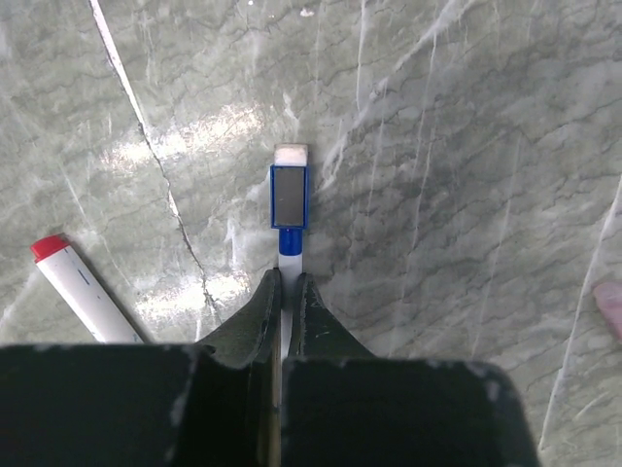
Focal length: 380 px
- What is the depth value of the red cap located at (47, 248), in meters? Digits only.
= 0.143
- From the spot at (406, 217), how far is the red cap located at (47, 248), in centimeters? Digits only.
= 13.8
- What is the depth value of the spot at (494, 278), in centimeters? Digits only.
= 15.3
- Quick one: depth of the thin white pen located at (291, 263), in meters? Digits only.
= 0.145
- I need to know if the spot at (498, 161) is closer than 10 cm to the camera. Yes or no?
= No.
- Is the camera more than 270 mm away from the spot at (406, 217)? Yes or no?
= No.
